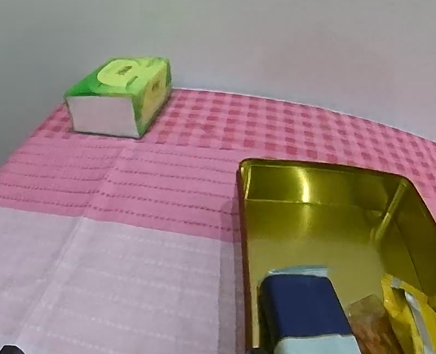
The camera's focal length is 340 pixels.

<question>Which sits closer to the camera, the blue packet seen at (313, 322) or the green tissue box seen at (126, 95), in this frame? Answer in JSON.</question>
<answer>{"result": "blue packet"}</answer>
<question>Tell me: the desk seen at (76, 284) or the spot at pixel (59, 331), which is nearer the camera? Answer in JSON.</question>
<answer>{"result": "spot at pixel (59, 331)"}</answer>
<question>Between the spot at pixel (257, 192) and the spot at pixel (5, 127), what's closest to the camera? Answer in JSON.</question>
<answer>{"result": "spot at pixel (257, 192)"}</answer>
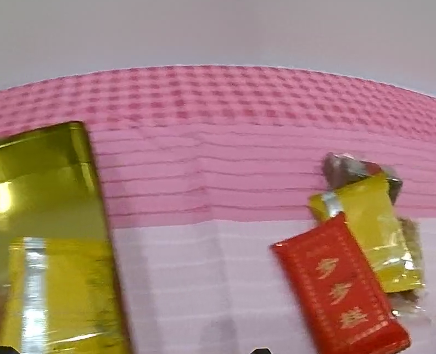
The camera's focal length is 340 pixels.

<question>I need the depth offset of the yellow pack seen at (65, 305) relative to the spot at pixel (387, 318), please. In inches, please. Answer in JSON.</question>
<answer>{"result_in": -0.9}</answer>
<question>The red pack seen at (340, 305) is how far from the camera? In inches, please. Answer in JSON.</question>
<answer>{"result_in": 7.7}</answer>
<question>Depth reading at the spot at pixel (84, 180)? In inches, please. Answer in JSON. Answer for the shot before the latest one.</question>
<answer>{"result_in": 13.3}</answer>
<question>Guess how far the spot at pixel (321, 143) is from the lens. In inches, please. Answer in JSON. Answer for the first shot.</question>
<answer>{"result_in": 16.5}</answer>
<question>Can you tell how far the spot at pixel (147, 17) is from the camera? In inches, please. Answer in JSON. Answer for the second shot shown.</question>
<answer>{"result_in": 16.5}</answer>
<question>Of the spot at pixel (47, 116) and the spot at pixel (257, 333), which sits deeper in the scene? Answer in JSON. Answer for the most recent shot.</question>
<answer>{"result": "spot at pixel (47, 116)"}</answer>
